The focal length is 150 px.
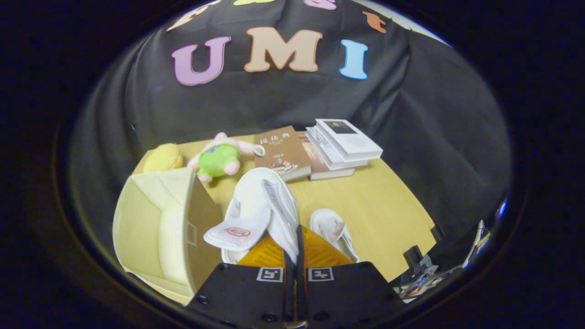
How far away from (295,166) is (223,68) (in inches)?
25.51

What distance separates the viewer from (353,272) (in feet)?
0.19

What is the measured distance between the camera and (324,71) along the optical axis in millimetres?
619

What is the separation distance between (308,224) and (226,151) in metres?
0.32

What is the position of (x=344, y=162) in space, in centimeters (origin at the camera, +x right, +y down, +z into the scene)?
(16.2, -2.8, 48.0)

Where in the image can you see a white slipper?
(257,210)

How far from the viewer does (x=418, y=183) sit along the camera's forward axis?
0.77 metres

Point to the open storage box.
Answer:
(156, 224)

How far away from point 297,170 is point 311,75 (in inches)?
23.60

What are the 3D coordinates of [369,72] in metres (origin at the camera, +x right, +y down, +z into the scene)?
(0.440, -0.675, 0.630)

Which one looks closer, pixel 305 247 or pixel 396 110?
pixel 305 247

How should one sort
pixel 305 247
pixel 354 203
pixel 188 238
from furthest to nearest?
pixel 354 203, pixel 188 238, pixel 305 247

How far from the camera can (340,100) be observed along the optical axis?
0.76 metres

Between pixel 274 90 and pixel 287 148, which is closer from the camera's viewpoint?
pixel 287 148

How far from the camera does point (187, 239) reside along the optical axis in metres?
0.14

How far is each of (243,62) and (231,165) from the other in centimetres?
58.3

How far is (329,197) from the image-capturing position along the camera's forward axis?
0.44 m

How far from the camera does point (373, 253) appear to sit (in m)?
0.29

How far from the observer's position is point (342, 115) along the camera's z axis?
32.97 inches
